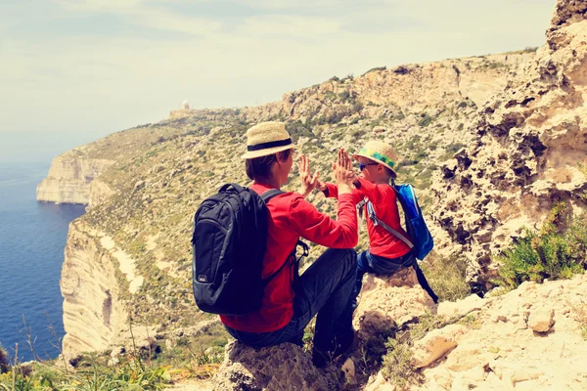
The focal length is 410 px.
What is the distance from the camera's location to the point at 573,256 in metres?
3.85

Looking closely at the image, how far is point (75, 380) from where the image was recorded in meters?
3.99

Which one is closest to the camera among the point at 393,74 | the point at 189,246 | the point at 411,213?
the point at 411,213

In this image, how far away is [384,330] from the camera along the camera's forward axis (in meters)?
4.11

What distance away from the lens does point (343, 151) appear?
139 inches

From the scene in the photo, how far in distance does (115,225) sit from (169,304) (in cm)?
1908

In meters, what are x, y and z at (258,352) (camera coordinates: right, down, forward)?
(-0.31, 1.40, 3.68)

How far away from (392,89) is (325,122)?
754 cm

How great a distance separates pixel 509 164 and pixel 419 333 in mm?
2881

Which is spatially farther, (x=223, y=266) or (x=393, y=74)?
(x=393, y=74)

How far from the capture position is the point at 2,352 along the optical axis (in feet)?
34.0

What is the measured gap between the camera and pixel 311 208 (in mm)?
3059

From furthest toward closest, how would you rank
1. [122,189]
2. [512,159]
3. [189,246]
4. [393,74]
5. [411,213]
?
[122,189] > [393,74] > [189,246] > [512,159] > [411,213]

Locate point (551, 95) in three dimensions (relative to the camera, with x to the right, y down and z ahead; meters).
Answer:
(3.11, -1.21, 4.98)

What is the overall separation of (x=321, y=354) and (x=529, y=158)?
3490 mm

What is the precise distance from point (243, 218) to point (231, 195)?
212 mm

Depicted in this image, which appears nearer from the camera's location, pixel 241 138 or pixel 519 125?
pixel 519 125

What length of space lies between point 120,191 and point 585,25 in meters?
51.2

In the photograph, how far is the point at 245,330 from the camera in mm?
3424

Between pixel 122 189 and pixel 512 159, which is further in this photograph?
pixel 122 189

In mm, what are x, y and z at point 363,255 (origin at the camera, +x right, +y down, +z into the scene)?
(825, 709, 4867)

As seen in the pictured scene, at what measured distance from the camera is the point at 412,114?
3578cm

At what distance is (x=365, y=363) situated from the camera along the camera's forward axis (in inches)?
148
